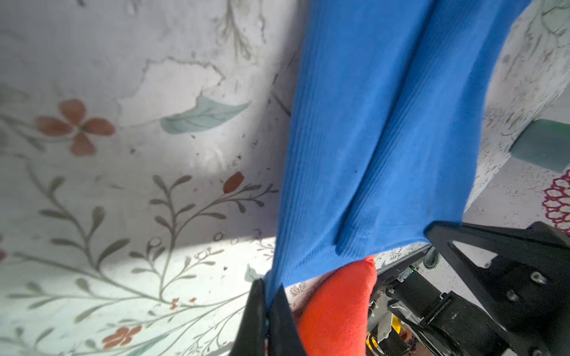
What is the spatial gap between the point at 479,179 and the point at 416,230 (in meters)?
0.371

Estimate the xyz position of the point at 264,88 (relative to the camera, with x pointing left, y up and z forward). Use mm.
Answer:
(2, 32, 77)

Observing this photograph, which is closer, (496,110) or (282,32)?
(282,32)

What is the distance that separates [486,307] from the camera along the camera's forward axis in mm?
158

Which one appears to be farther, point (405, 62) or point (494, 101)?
point (494, 101)

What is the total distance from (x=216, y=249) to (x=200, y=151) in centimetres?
5.5

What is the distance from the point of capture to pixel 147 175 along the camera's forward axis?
0.071 m

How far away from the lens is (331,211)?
111 mm

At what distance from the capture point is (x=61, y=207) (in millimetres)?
63

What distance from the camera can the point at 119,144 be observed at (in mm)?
63

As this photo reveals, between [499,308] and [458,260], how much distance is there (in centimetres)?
3.7

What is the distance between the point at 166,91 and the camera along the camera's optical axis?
0.062m

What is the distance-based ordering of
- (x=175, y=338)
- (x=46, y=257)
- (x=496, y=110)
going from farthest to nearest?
(x=496, y=110) → (x=175, y=338) → (x=46, y=257)

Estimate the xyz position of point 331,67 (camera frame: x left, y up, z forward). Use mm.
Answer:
(-25, 40, 78)

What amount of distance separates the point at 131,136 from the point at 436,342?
495 mm

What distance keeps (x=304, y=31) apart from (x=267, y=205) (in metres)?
0.077

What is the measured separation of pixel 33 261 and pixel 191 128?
0.218ft

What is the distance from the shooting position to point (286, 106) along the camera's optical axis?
8.6cm

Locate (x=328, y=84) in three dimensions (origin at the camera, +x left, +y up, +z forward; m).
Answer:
(-0.024, 0.035, 0.081)

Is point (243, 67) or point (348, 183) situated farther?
point (348, 183)

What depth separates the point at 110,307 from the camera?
3.59 inches

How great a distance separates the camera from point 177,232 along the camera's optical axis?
0.090 meters

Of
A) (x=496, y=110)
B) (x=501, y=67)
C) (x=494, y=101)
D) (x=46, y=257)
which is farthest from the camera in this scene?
(x=496, y=110)
